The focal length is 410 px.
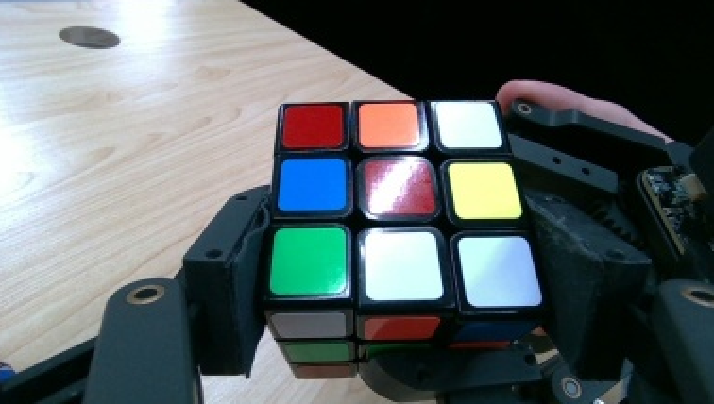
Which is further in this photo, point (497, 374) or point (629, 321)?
point (497, 374)

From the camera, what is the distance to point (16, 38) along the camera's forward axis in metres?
0.347

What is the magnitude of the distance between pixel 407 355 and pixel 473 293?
0.092 ft

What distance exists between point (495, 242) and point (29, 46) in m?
0.425

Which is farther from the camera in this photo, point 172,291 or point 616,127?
point 616,127

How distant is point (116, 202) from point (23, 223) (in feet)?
0.149

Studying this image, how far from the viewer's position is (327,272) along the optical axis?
82 millimetres

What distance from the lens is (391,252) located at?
0.273 ft

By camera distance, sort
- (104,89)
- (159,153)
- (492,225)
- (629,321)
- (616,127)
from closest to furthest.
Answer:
(629,321), (492,225), (616,127), (159,153), (104,89)

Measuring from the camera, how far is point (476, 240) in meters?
0.084

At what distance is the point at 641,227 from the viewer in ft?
0.428

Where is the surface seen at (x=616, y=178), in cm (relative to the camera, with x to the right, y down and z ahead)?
(8.6, -0.8, 13.7)

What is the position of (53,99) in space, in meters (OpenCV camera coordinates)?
(-0.225, -0.076, 0.300)

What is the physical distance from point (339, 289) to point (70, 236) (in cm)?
20.3

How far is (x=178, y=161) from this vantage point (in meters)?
0.288

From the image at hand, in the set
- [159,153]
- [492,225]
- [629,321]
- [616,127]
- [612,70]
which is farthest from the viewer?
[612,70]

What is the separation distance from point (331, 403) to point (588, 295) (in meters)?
0.155

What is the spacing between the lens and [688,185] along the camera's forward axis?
4.91 inches

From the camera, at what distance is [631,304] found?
0.211 ft

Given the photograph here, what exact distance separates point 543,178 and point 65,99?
334mm

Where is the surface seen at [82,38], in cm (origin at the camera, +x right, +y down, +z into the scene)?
(-25.7, -15.3, 38.0)

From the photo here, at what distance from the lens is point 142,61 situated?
0.381 m
